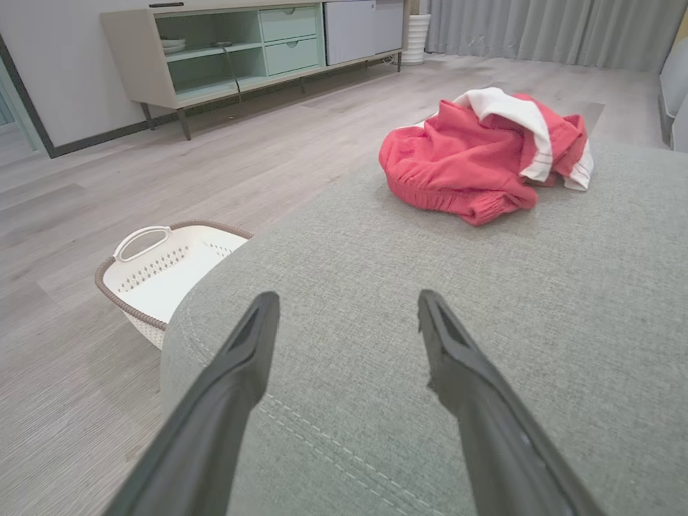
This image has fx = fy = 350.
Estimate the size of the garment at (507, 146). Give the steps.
Real size ≈ 17.0 cm
Opposite edges: (389, 186), (583, 121)
Size in the image = √((583 - 389)² + (186 - 121)²) = 205 px
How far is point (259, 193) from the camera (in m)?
1.150
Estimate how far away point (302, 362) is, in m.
0.189
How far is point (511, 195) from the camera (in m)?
0.242
